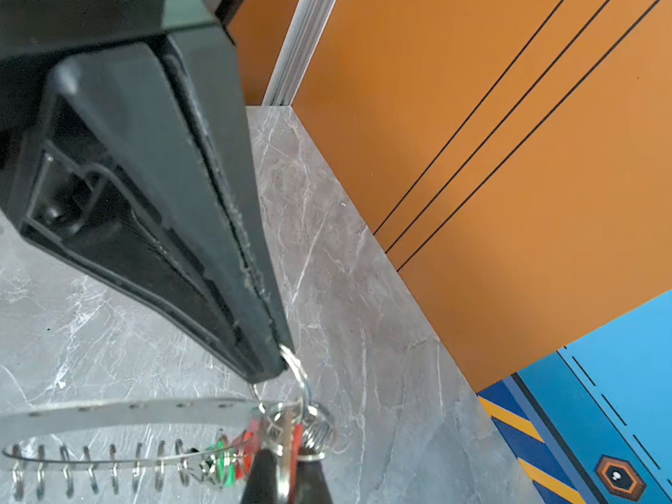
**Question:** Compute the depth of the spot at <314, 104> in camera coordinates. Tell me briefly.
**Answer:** About 78.8 cm.

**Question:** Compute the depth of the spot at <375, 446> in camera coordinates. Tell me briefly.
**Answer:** About 51.7 cm.

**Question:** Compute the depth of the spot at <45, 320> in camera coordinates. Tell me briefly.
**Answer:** About 40.8 cm.

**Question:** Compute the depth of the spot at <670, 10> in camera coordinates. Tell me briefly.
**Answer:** About 41.3 cm.

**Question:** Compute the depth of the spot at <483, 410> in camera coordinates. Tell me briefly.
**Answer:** About 62.9 cm.

